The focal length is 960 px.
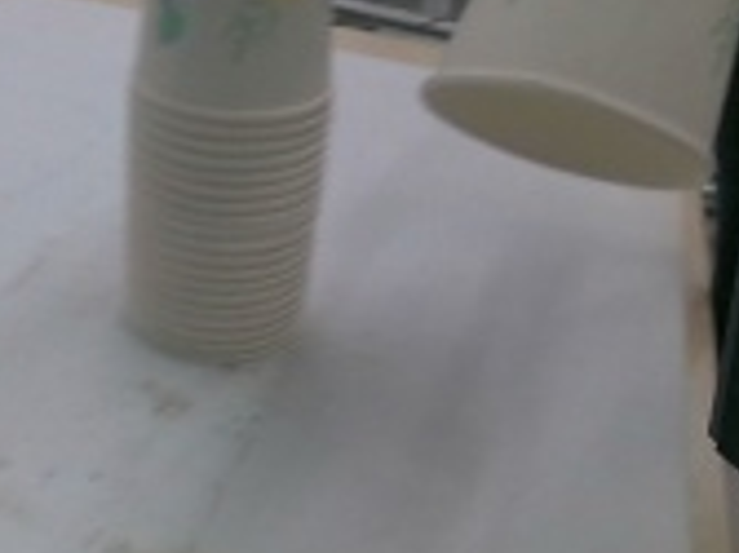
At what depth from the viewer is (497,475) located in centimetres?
33.0

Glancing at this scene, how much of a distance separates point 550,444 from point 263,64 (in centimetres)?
16.6

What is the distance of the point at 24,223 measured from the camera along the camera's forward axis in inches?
16.75

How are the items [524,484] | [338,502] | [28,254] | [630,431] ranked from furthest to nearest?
[28,254], [630,431], [524,484], [338,502]

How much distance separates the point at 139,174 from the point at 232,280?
50mm

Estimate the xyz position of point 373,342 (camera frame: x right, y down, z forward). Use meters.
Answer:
(0.000, 0.026, 0.388)

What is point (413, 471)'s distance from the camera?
0.325 m

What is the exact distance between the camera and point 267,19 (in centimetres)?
29.7

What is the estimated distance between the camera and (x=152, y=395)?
0.334 m

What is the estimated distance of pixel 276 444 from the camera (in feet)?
1.064

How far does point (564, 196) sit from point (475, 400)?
0.216 meters

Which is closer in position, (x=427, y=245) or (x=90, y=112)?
(x=427, y=245)

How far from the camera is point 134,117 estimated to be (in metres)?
0.323

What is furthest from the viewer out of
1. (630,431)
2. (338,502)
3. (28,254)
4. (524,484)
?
(28,254)

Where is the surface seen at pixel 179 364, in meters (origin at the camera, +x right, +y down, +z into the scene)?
(-0.071, 0.033, 0.351)

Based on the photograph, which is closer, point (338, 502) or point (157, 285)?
point (338, 502)

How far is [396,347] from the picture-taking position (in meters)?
0.386

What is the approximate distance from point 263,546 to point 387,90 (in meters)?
0.442

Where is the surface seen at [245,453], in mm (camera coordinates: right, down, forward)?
(-42, 59, 317)

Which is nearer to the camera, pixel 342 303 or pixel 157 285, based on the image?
pixel 157 285

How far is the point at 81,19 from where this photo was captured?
0.716 metres

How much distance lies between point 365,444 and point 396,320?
0.271 ft

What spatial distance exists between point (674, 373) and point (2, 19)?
1.775 feet
